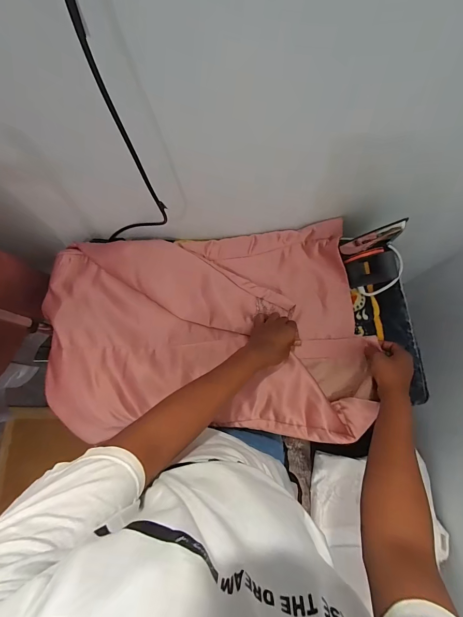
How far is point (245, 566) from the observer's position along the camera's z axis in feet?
0.827

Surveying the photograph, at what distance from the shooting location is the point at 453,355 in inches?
25.67

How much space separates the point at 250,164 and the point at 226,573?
21.27 inches

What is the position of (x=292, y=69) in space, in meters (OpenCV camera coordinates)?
(0.097, -0.382, 0.460)

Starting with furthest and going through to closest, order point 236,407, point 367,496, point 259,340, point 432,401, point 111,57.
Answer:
1. point 432,401
2. point 236,407
3. point 259,340
4. point 367,496
5. point 111,57

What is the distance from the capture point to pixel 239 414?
62.0 cm

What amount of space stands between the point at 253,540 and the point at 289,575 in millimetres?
43

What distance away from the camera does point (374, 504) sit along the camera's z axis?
0.416m

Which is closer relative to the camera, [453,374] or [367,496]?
[367,496]

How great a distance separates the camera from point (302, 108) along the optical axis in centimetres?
47.6

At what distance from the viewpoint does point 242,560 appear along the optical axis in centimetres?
25.7

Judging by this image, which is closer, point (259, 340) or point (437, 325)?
point (259, 340)

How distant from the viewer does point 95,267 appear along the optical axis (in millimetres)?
672

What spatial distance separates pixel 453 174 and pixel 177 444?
2.755ft

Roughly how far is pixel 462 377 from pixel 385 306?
0.697 ft

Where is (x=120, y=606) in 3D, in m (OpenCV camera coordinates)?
(-0.071, 0.191, 0.185)

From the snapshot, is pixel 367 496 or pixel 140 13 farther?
pixel 367 496

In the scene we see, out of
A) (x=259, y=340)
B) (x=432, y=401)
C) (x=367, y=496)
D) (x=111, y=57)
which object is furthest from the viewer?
(x=432, y=401)

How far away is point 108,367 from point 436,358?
2.469ft

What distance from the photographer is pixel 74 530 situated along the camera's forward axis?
245 mm

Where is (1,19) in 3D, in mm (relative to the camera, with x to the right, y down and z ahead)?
(-403, -505, 504)

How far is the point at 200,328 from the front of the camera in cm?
64.7

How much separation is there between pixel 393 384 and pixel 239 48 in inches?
24.31
